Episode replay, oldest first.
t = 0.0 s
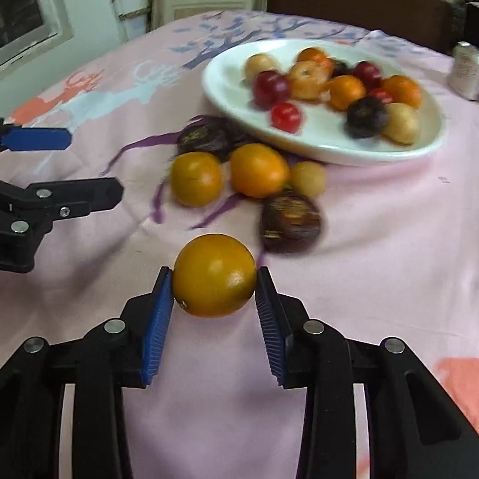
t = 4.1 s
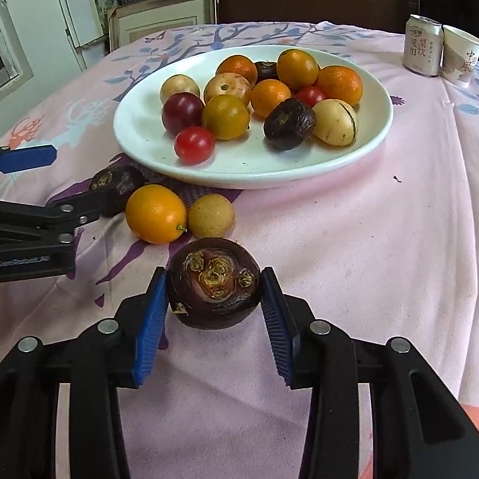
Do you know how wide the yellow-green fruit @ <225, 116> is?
0.037 m.
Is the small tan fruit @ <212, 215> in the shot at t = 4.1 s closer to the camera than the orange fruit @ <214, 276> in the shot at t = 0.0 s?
No.
